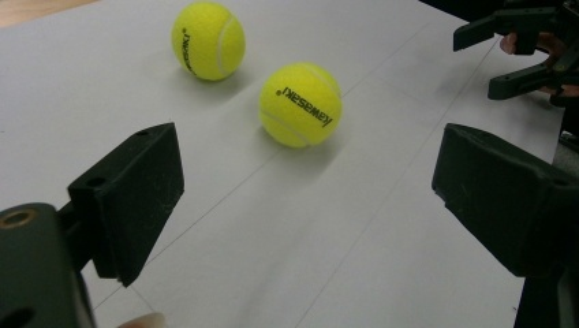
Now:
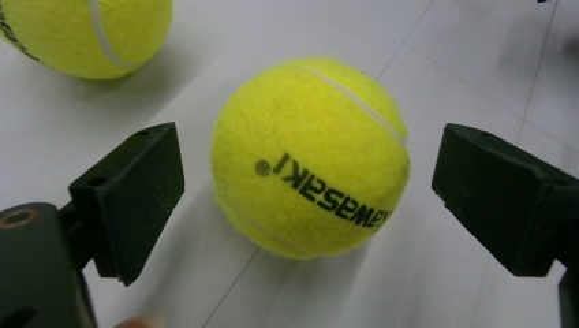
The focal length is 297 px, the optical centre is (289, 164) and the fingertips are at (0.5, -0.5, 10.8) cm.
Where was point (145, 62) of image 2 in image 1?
[231, 72]
